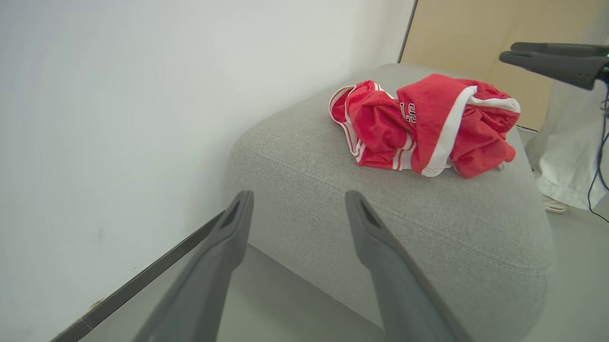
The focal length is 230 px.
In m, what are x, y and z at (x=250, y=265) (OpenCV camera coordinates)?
(-0.155, 0.237, 0.646)

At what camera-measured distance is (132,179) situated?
0.446m

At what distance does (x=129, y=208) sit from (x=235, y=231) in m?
0.508

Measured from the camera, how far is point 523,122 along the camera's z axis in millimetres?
1491

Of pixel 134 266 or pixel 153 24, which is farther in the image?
pixel 134 266

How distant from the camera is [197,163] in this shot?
573 millimetres

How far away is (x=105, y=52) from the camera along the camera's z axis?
32.2cm

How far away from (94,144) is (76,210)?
0.121 metres

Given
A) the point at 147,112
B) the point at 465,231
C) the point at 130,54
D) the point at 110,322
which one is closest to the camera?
the point at 465,231

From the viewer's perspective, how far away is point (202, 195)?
0.638 meters

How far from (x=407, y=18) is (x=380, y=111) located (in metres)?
1.727

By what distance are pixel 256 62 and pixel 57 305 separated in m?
0.673

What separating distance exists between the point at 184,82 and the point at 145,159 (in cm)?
17.3

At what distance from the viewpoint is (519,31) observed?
1322 mm

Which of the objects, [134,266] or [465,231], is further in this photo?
[134,266]

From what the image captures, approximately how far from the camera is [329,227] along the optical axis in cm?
37.0

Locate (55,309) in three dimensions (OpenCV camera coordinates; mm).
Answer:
(-482, 249, 406)

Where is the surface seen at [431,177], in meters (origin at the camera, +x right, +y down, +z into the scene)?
(0.195, -0.006, 0.355)

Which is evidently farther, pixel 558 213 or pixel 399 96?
pixel 558 213

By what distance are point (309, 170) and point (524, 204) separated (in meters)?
0.325

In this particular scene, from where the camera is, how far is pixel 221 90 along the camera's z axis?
1.757 feet

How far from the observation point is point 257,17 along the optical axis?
52.3cm

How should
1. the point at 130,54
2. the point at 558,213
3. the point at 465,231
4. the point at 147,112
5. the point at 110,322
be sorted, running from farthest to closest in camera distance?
1. the point at 558,213
2. the point at 110,322
3. the point at 147,112
4. the point at 130,54
5. the point at 465,231
